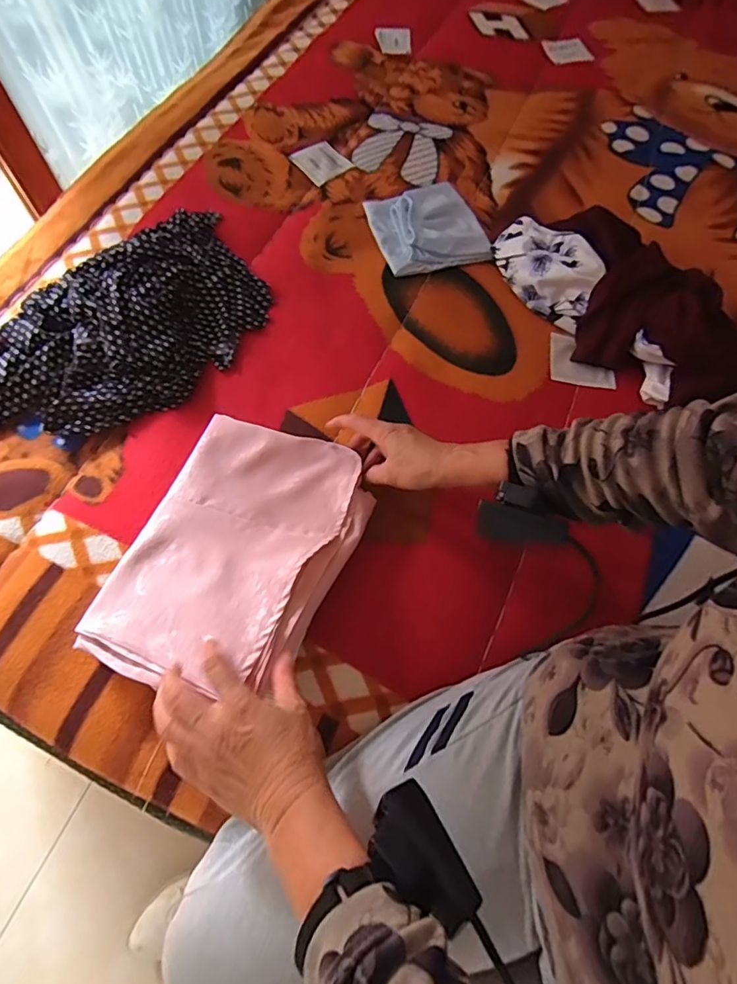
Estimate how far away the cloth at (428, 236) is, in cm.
74.7
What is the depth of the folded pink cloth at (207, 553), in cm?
49.0
